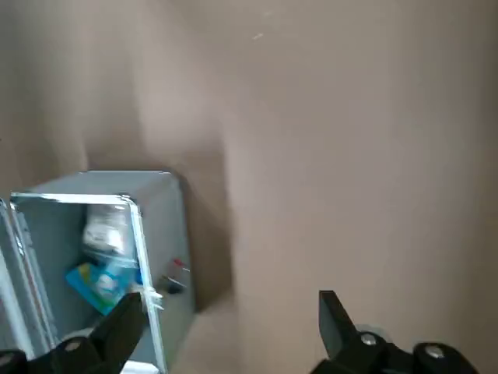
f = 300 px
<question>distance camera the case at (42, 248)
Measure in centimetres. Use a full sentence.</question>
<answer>The case at (42, 248) is at a depth of 37.7 cm.</answer>
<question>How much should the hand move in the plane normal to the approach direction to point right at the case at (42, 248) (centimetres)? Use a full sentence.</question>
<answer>Aligning the claw with the case at (42, 248) in the gripper frame takes 25.4 cm left and 4.7 cm down.</answer>
